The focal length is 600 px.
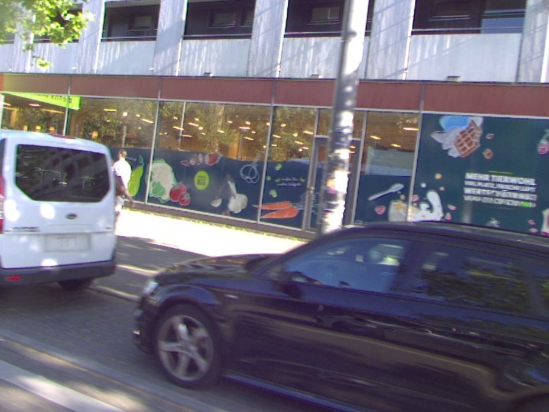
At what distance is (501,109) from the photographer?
12.6m

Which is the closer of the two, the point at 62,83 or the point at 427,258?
the point at 427,258

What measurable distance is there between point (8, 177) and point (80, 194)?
2.75ft

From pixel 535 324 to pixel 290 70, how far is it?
15.2 metres

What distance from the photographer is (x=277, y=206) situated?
15.4 metres

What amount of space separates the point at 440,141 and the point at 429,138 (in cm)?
28

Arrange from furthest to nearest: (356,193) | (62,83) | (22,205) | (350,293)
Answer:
1. (62,83)
2. (356,193)
3. (22,205)
4. (350,293)

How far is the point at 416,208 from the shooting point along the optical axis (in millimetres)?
13483

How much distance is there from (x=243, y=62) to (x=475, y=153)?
8.56m

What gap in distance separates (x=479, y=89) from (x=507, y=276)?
10.0 meters

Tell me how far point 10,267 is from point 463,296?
439 centimetres

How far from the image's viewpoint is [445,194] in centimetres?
1317

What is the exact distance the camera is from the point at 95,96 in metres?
19.1

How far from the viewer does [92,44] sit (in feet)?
73.3

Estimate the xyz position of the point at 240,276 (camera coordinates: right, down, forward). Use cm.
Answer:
(-25, 50, 441)

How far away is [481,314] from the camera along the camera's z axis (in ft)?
11.6

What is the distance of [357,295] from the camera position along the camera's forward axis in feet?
12.8

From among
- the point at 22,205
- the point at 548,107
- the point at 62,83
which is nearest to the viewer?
the point at 22,205

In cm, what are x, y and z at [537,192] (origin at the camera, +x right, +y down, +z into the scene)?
(537, -26, 1218)

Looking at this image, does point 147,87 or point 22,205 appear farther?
point 147,87

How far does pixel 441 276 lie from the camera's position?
3.87 meters

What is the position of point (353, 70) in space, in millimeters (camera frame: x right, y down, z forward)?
(1263, -2095, 9563)

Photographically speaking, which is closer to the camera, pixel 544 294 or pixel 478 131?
pixel 544 294
